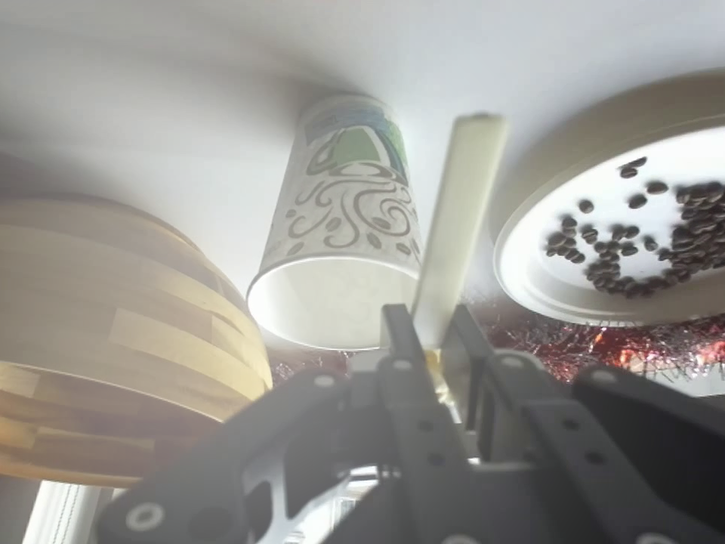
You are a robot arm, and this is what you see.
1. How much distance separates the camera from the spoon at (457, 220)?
About 0.135 m
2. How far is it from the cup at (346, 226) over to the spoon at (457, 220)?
About 0.102 m
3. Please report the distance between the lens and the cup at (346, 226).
About 0.232 m
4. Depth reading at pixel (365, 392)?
About 0.125 m
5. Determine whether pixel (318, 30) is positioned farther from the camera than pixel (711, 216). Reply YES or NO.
NO
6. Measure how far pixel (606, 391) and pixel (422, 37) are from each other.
About 0.200 m
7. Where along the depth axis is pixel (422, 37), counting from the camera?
About 0.264 m
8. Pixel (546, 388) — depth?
About 0.119 m
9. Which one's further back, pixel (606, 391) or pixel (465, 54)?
Pixel (465, 54)
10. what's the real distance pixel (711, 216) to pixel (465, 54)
About 0.203 m
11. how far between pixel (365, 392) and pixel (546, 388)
About 0.038 m
